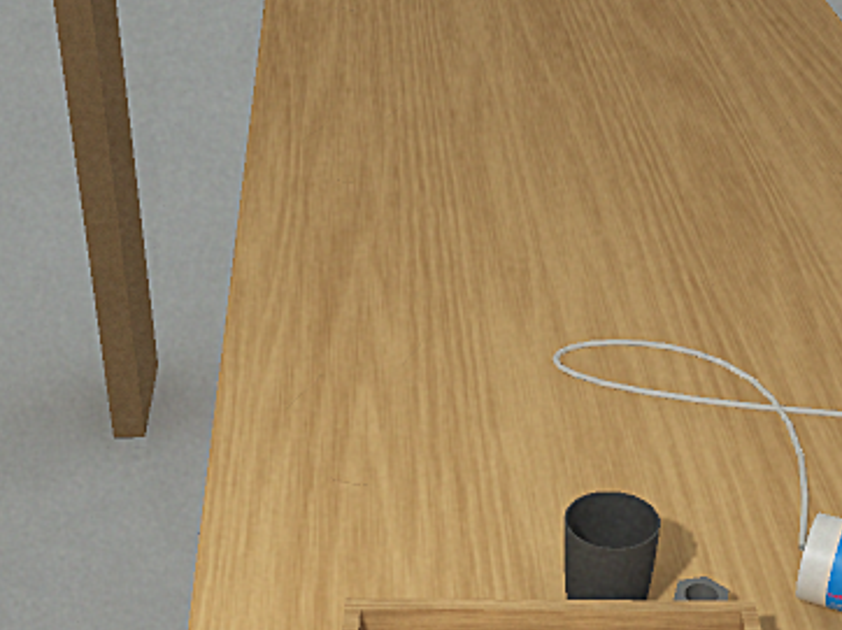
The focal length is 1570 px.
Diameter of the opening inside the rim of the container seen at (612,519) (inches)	1.8
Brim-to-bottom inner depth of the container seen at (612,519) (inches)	1.9
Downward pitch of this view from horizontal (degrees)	30
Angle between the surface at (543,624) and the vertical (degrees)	0
